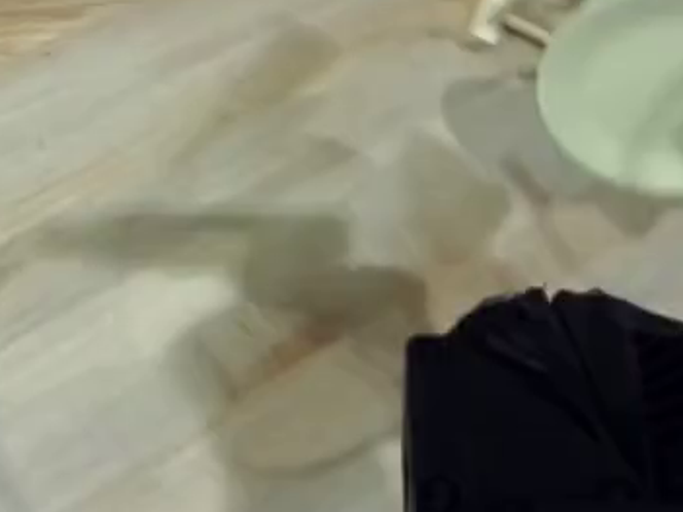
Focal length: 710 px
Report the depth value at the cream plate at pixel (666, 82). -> 284mm
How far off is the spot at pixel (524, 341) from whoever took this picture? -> 167mm
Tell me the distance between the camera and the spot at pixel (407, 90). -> 441mm
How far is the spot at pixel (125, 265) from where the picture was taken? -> 405mm
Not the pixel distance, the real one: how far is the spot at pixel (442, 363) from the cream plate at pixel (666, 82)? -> 192mm
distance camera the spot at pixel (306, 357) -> 420mm
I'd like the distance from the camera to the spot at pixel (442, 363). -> 161mm
